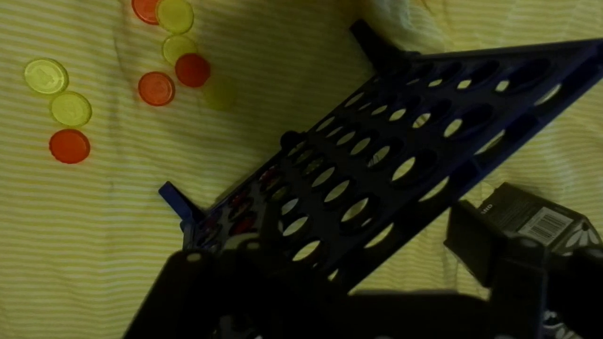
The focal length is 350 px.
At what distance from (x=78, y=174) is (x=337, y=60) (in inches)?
10.63

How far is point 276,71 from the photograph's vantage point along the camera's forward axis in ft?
1.107

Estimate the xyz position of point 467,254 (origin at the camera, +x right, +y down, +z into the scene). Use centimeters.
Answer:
(6.7, 3.4, 14.3)

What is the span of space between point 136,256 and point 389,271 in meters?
0.297

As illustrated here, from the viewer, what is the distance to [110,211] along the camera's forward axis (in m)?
0.340

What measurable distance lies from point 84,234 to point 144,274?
7.1 centimetres

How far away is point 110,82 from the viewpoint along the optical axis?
31.2 centimetres

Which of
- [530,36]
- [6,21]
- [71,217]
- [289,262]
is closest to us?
[289,262]

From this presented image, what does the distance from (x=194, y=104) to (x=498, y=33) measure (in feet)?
1.037

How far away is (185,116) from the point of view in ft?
1.093

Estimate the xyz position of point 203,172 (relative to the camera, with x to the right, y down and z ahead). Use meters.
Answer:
(-0.101, 0.001, 0.350)

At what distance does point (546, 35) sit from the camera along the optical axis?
0.368 metres

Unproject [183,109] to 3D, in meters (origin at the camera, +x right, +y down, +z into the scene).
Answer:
(-0.116, -0.059, 0.331)

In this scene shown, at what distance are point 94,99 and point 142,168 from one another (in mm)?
74

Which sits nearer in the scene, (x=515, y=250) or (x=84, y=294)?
(x=515, y=250)

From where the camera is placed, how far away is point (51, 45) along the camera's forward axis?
0.296 meters

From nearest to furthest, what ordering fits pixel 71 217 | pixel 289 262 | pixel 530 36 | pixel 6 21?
pixel 289 262, pixel 6 21, pixel 71 217, pixel 530 36

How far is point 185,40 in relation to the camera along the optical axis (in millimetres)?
315

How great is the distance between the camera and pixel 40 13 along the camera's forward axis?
0.288 meters

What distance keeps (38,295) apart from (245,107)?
0.279m

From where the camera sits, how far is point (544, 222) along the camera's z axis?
1.232ft

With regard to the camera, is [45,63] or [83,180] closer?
[45,63]
